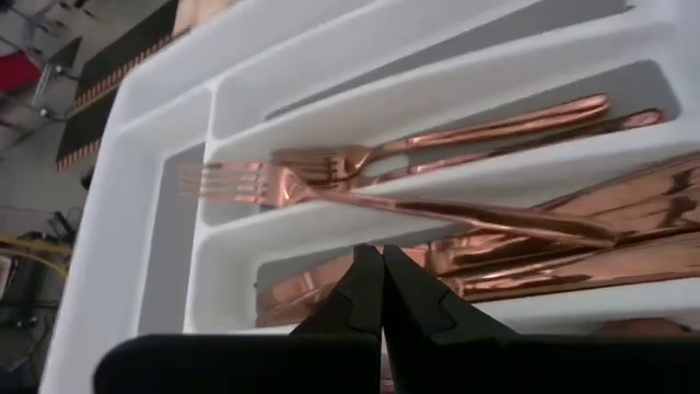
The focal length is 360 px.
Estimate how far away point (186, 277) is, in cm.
26.1
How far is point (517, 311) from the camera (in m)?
0.137
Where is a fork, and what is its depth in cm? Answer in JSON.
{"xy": [324, 164], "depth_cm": 21.7}
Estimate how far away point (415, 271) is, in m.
0.083
